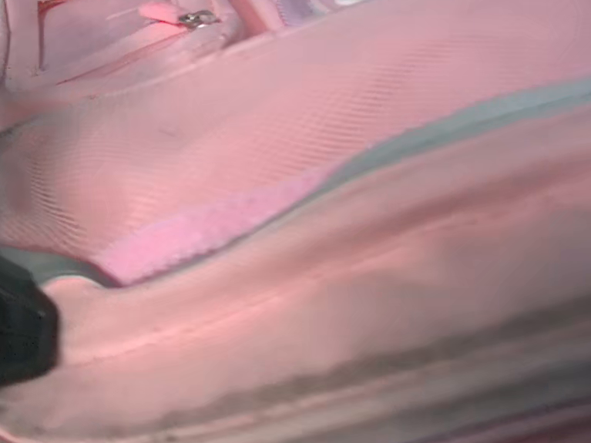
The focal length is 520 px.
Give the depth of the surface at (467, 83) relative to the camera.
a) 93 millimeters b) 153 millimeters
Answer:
b) 153 millimeters
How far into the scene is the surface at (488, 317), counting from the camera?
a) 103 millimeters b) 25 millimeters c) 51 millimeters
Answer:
a) 103 millimeters
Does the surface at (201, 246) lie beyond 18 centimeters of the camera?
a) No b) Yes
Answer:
a) No
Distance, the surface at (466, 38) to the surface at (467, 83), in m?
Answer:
0.016 meters
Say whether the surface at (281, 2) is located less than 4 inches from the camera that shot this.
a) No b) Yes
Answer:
a) No
